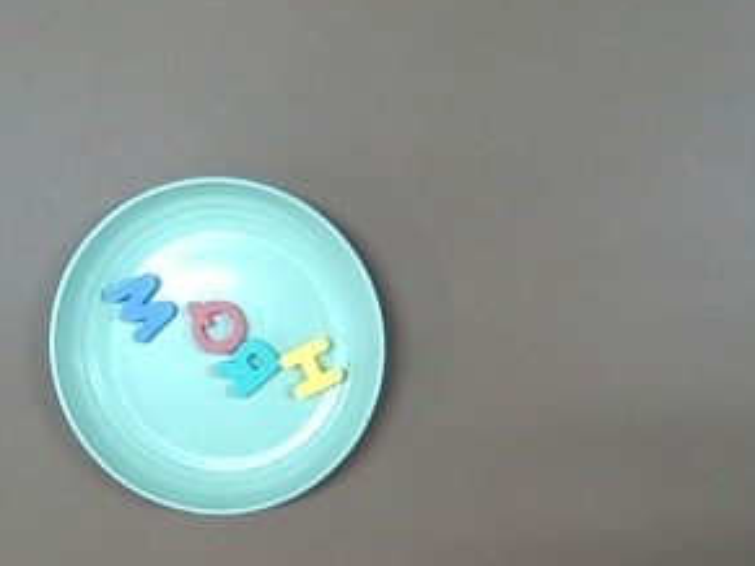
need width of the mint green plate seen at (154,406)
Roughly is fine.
8 in

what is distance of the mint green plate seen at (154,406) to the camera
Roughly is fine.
24 in

